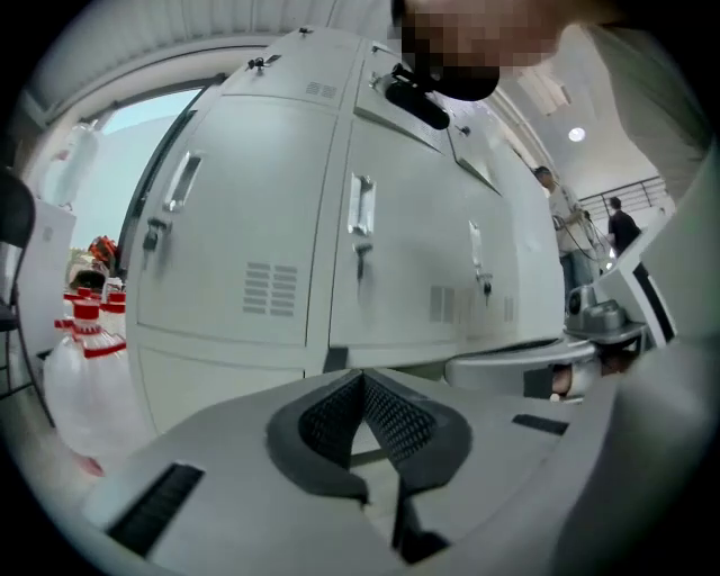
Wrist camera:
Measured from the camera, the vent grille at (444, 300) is 29.8 cm away.
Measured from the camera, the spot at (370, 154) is 24.6 cm away.
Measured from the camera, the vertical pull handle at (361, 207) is 25.3 cm away.
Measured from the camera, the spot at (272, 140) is 18.6 cm away.
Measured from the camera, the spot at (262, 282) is 19.6 cm away.
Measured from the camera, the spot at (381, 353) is 24.8 cm away.
